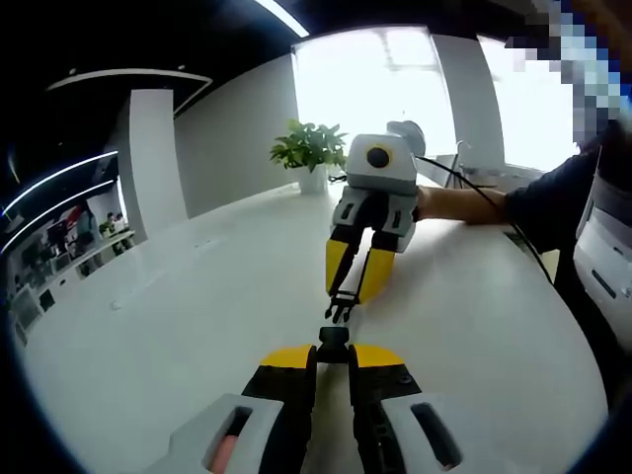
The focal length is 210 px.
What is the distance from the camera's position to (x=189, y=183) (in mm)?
2749

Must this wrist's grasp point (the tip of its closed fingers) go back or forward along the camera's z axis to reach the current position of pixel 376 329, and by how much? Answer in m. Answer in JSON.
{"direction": "forward", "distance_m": 0.031}

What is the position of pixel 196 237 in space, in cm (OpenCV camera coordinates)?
(-38.7, -3.2, 53.9)

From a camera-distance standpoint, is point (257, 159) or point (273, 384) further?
point (257, 159)

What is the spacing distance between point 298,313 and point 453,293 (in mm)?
151

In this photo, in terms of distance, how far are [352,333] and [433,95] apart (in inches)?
96.14

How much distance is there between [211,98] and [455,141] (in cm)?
317.2

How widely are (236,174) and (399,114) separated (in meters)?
2.108

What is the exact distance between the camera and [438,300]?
0.171m

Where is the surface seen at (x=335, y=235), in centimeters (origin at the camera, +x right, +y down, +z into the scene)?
(0.9, -1.2, 20.2)

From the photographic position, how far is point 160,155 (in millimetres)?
1745

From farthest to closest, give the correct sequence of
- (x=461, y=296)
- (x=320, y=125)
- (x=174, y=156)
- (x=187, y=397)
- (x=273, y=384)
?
(x=174, y=156), (x=320, y=125), (x=461, y=296), (x=187, y=397), (x=273, y=384)

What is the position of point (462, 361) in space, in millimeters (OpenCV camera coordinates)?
(93, 78, 105)

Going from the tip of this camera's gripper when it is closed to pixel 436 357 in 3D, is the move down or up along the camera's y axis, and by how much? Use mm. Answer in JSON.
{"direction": "down", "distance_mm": 25}

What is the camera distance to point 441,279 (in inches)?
7.78

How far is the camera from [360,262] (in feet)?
0.869

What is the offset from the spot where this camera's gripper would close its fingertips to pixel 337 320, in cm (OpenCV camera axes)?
(1.2, 0.9, 4.3)

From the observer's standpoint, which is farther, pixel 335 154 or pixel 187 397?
pixel 335 154

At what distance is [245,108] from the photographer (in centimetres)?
205.4

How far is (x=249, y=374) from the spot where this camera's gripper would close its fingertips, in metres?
0.067

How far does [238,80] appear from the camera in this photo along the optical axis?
190.1 centimetres

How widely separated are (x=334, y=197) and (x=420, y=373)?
70.3 cm

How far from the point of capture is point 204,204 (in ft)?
9.220

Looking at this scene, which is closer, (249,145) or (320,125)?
(320,125)

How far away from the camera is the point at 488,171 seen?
157.8cm

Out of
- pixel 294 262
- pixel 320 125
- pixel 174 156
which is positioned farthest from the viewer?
pixel 174 156

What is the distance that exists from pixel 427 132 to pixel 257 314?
91.78 inches
